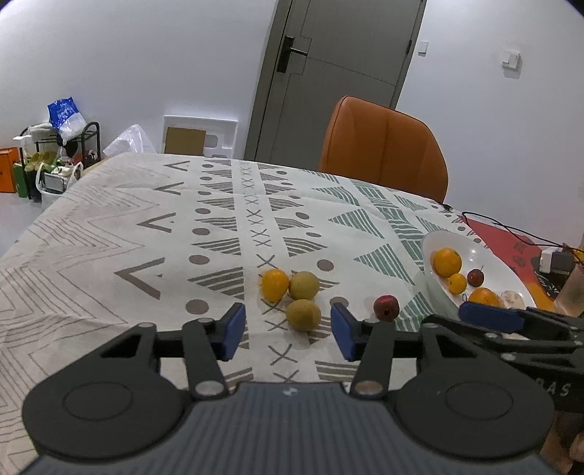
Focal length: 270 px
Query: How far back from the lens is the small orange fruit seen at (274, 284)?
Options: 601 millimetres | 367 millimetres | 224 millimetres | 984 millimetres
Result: 224 millimetres
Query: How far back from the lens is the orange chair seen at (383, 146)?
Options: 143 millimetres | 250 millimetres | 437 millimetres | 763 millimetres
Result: 763 millimetres
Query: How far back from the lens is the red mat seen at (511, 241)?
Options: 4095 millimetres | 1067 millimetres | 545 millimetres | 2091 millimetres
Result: 545 millimetres
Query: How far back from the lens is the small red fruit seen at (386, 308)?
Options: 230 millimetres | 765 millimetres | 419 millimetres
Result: 230 millimetres
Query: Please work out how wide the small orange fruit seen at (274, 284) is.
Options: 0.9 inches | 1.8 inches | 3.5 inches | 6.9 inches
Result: 0.9 inches
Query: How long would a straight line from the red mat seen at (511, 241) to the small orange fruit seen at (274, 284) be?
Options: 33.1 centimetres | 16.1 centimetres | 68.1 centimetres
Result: 68.1 centimetres
